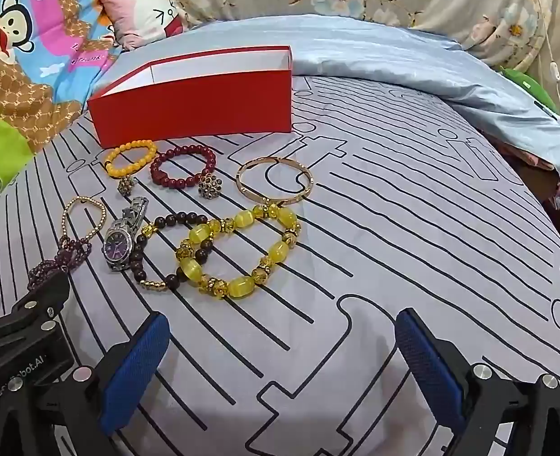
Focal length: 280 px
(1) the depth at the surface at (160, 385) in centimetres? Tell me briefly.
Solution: Looking through the camera, the surface at (160, 385) is about 10.9 centimetres away.
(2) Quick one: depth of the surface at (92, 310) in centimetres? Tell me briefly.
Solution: The camera is separated from the surface at (92, 310) by 13.7 centimetres.
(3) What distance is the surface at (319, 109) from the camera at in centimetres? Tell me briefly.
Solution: Along the camera's viewing axis, the surface at (319, 109) is 31.7 centimetres out.
